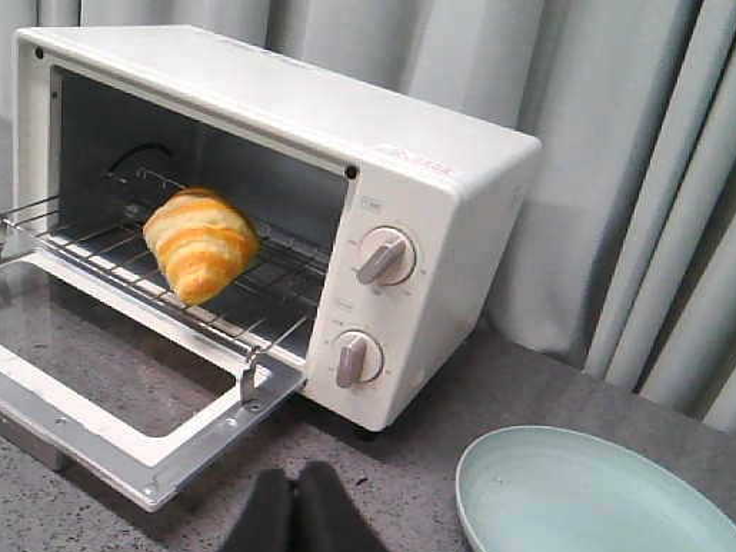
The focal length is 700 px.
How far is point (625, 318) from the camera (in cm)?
64.0
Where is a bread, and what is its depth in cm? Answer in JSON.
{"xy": [203, 243], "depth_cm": 48.9}
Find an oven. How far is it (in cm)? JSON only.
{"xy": [382, 196], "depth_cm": 41.4}
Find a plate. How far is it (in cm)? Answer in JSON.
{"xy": [606, 549], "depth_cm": 46.0}
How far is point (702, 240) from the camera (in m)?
0.606
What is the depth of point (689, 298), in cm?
62.4
